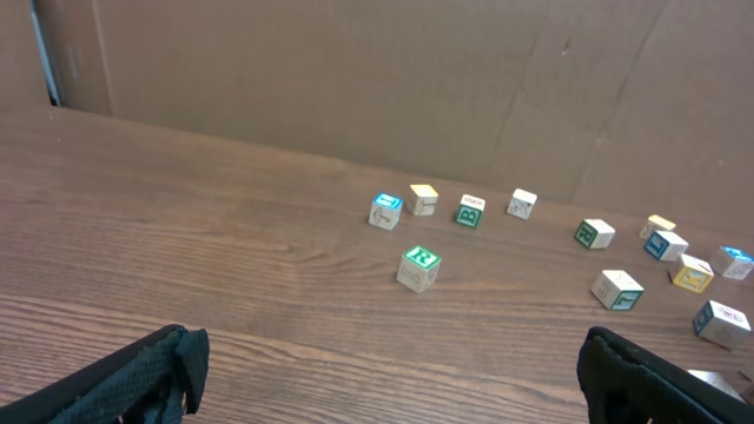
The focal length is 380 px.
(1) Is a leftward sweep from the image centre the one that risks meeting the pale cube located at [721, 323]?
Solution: No
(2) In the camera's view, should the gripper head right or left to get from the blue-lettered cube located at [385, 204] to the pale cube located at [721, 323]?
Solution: Right
